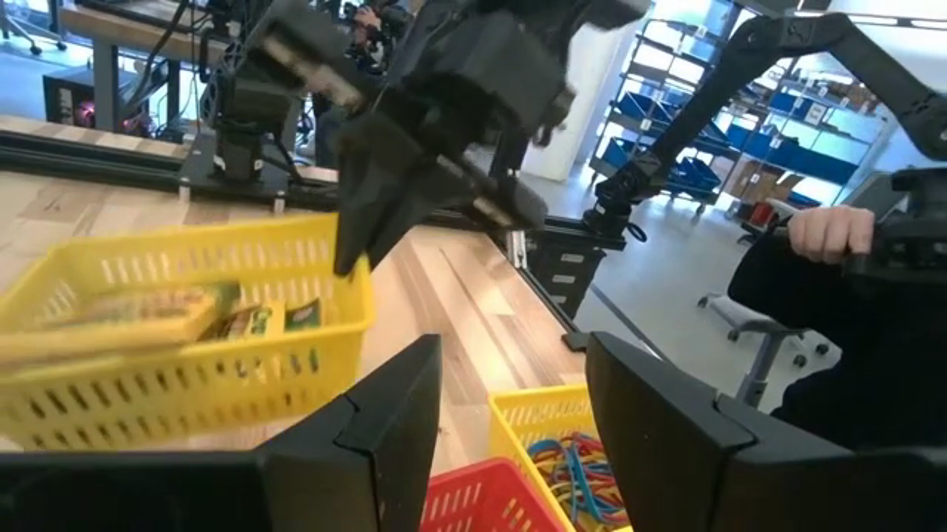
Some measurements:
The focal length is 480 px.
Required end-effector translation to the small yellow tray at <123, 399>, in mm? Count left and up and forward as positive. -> [143, -51, 54]
